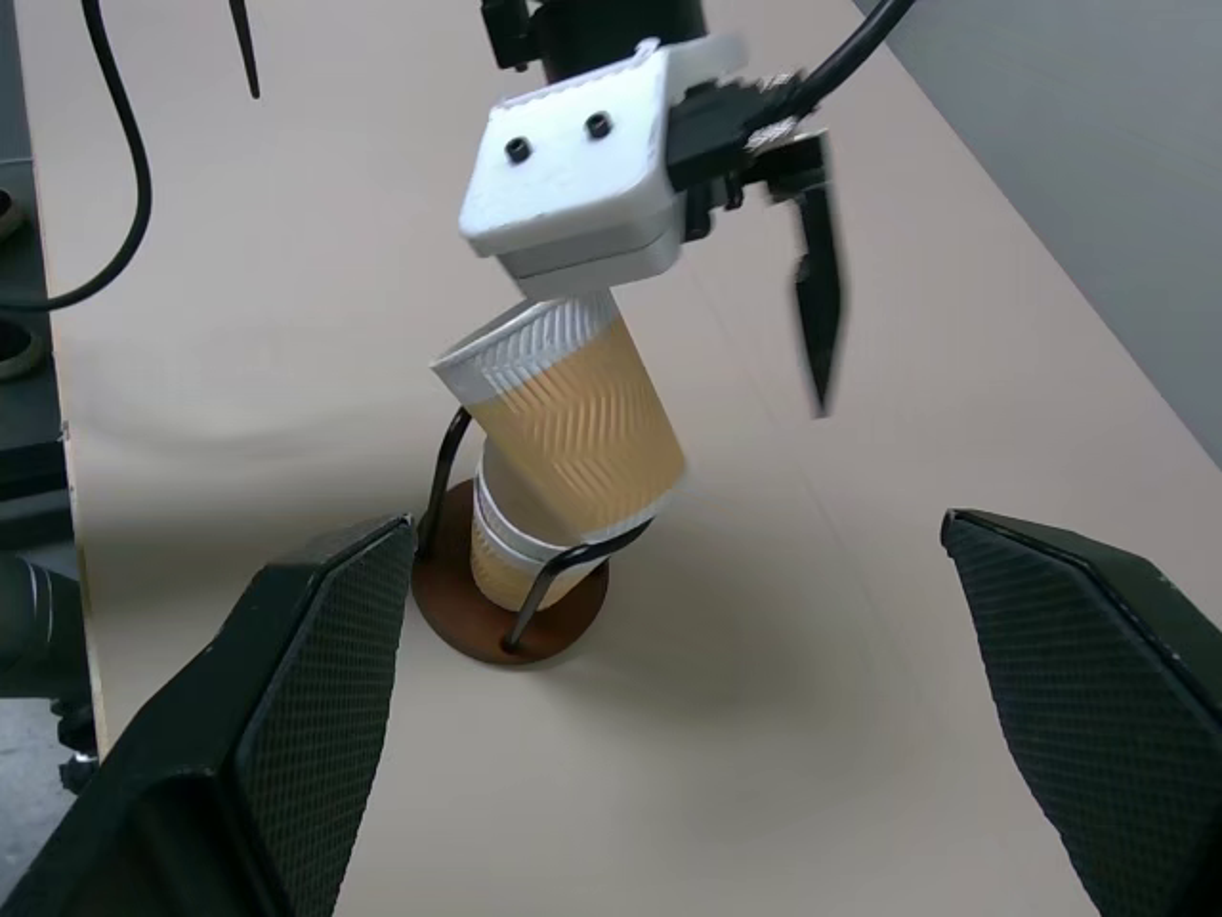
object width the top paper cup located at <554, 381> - 2.1 in.
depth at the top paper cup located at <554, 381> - 9.1 in.
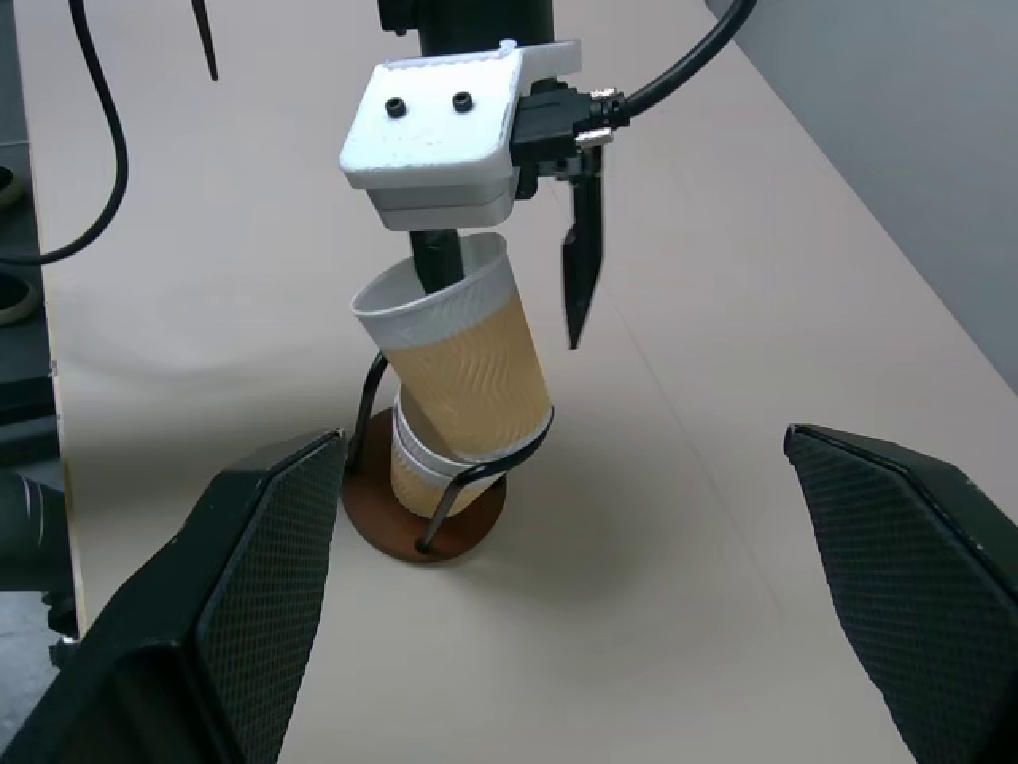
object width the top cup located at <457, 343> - 2.4 in.
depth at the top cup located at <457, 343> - 10.1 in.
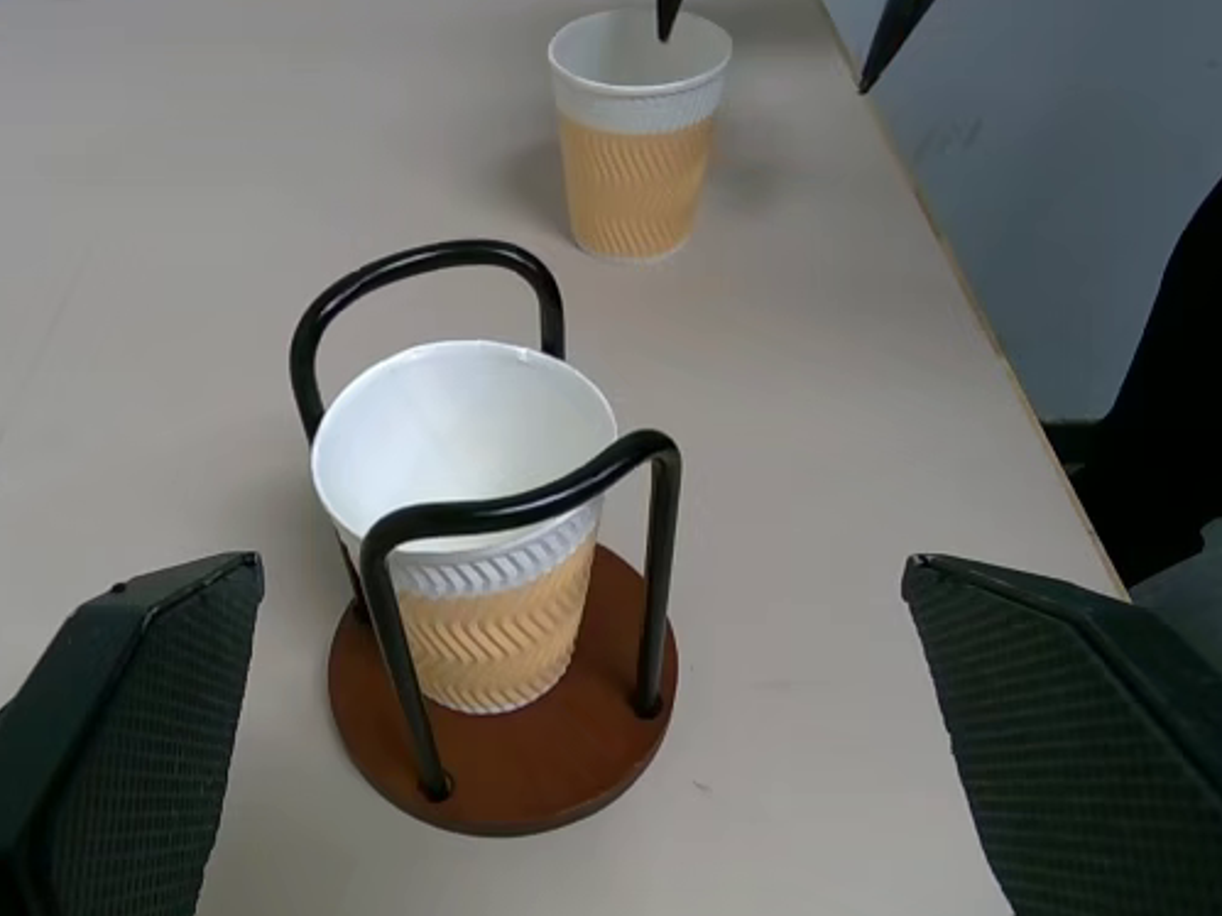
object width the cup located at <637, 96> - 2.3 in.
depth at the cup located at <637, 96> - 13.9 in.
